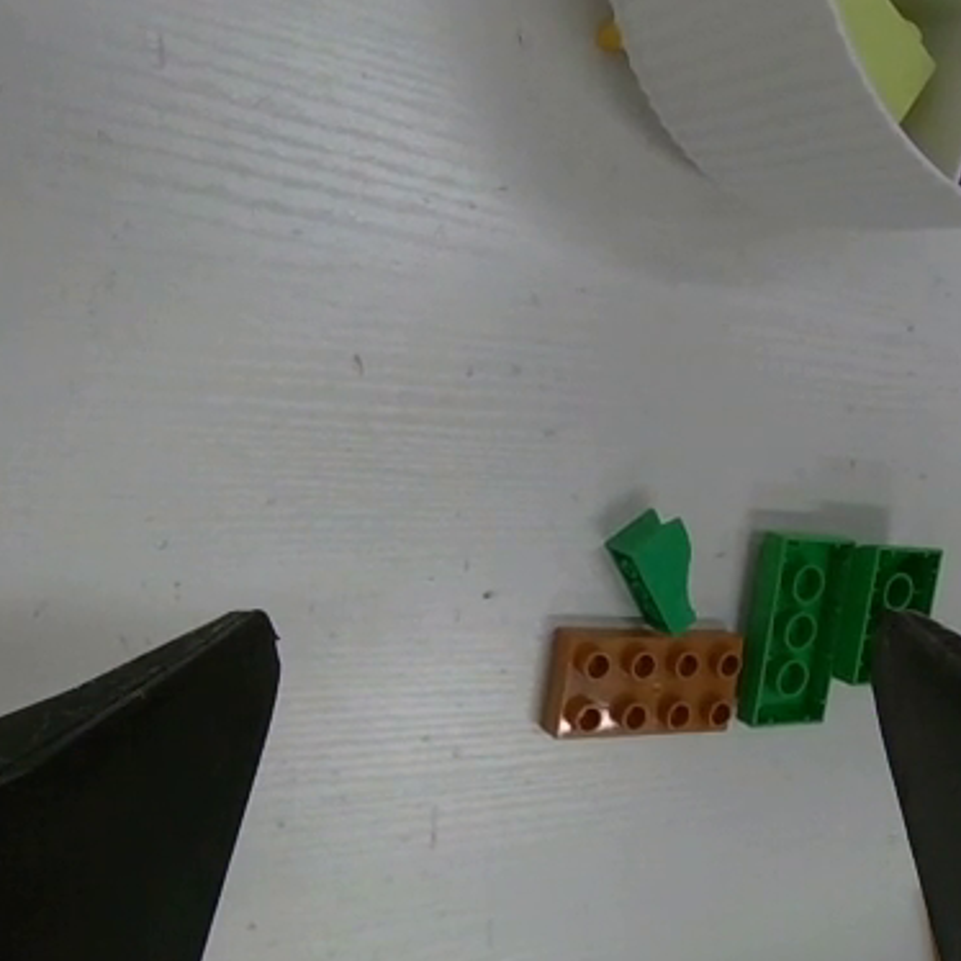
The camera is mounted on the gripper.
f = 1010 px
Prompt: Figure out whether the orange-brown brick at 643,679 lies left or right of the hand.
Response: right

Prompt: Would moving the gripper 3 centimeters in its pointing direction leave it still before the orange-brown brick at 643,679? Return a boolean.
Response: true

